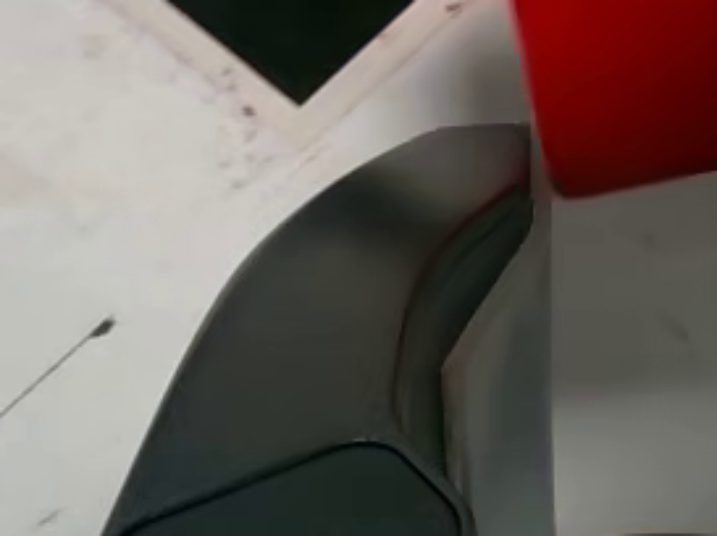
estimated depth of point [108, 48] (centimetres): 14.6
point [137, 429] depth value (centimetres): 19.2
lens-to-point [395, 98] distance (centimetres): 15.0
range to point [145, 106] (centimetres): 15.1
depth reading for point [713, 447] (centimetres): 19.8
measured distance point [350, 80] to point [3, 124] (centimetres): 4.9
